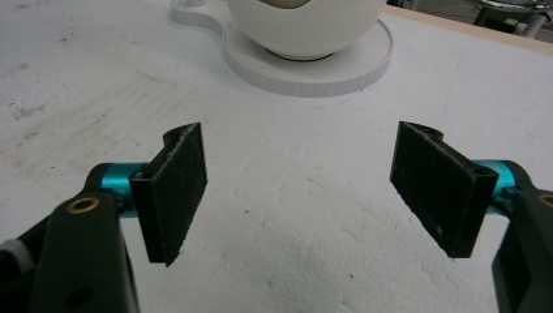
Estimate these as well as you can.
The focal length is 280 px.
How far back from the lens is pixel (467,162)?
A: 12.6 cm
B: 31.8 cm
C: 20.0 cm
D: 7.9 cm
D

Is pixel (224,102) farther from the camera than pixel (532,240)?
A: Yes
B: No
A

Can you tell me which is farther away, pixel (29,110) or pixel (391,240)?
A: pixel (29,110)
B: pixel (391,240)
A

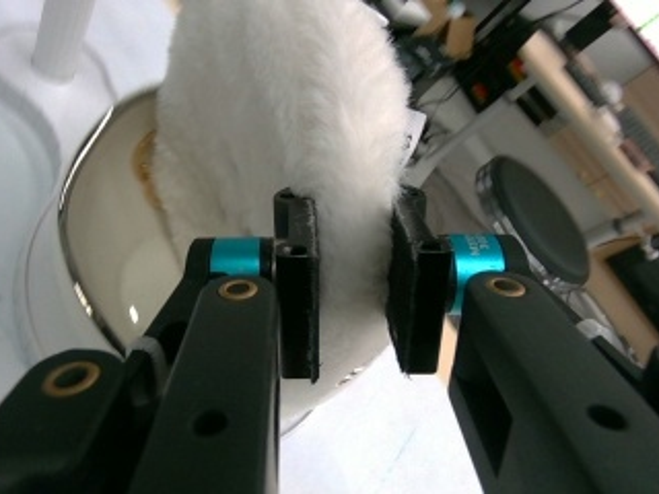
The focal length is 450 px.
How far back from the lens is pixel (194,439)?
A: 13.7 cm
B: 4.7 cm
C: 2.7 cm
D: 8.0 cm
B

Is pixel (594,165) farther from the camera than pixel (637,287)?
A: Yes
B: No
B

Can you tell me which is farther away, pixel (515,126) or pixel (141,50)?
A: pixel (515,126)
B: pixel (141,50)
A

